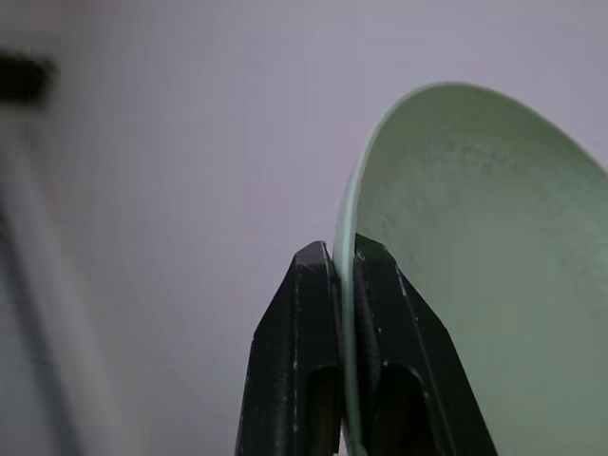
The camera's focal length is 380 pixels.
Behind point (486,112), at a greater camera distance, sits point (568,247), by 3.3 centimetres.
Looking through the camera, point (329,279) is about 7.3 centimetres away.
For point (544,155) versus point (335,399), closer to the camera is point (335,399).
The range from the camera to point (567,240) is 18.4 centimetres.
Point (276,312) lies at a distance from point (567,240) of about 17.9 centimetres.
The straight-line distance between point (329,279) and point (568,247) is 16.9 centimetres.
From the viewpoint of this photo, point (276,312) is 7.0 centimetres away.
